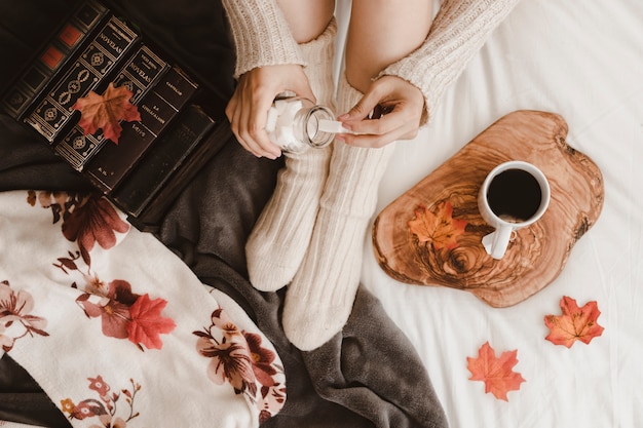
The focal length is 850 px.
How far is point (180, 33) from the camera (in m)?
1.17
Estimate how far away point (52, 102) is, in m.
1.06
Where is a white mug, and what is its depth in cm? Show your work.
Pixel: (512, 202)
Opposite edges: (488, 253), (529, 163)
Span in the image = √((529 − 488)² + (253 − 163)²) = 99 px
Actual span ≈ 11.9 cm
Depth = focal length × actual span / span in the image = 850 × 11.9 / 99 = 102.2 cm
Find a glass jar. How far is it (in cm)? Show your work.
Pixel: (299, 124)
Opposite edges: (267, 120), (334, 132)
Span in the image = √((334 − 267)² + (132 − 120)²) = 68 px
Actual span ≈ 7.7 cm
Depth = focal length × actual span / span in the image = 850 × 7.7 / 68 = 96.2 cm
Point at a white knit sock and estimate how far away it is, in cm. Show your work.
Pixel: (336, 241)
Opposite edges: (307, 348), (361, 93)
Span in the image = √((361 − 307)² + (348 − 93)²) = 261 px
Actual span ≈ 34.2 cm
Depth = focal length × actual span / span in the image = 850 × 34.2 / 261 = 111.4 cm
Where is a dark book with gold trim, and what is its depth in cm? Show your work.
Pixel: (82, 78)
Opposite edges: (38, 131), (127, 25)
Span in the image = √((127 − 38)² + (131 − 25)²) = 138 px
Actual span ≈ 17.3 cm
Depth = focal length × actual span / span in the image = 850 × 17.3 / 138 = 106.6 cm
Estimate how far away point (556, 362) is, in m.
1.09
